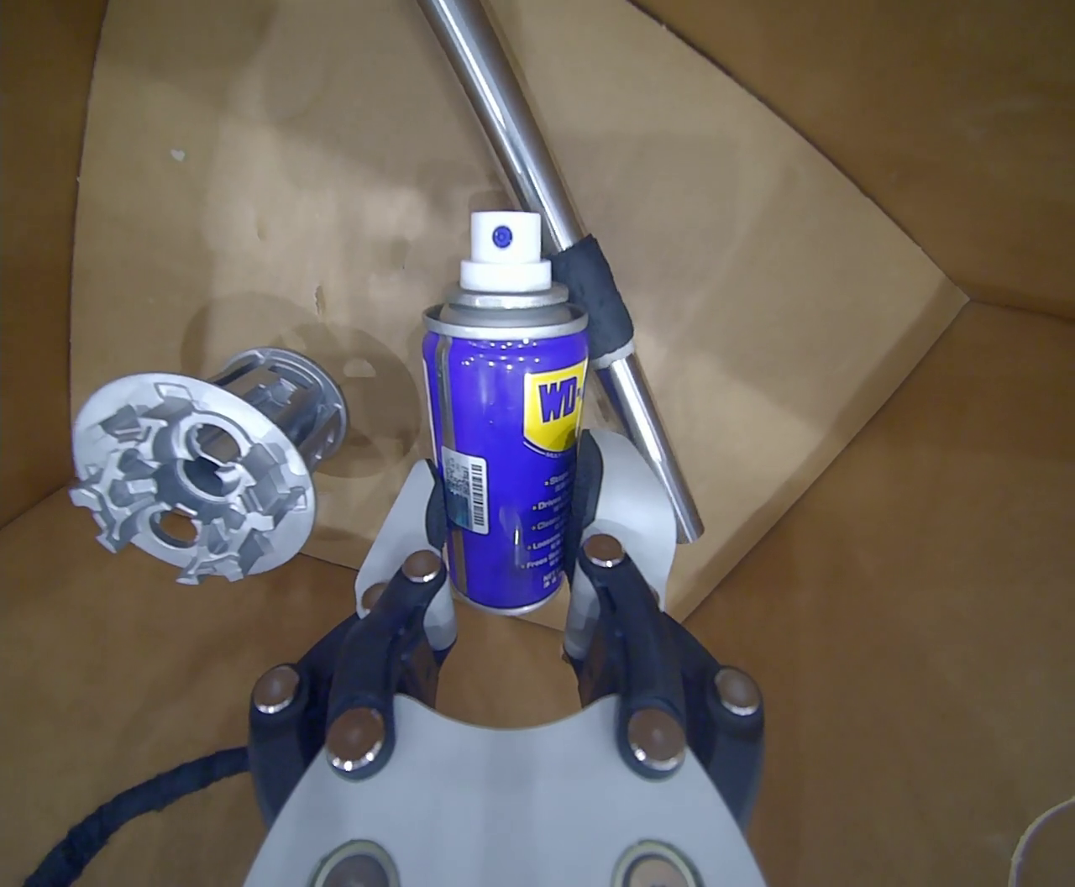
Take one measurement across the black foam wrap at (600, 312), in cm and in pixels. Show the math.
True size ≈ 3.3 cm
Endpoints: (570, 247), (617, 349)
Apparent size = √((617 - 570)² + (349 - 247)²) = 112 px
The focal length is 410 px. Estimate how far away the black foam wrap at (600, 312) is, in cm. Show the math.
Distance = focal length × true size / apparent size = 410 × 3.3 / 112 = 12.1 cm
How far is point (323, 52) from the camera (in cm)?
9.7
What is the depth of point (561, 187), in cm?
10.8
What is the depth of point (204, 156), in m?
0.10
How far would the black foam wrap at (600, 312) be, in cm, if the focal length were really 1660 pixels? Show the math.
Distance = focal length × true size / apparent size = 1660 × 3.3 / 112 = 48.9 cm
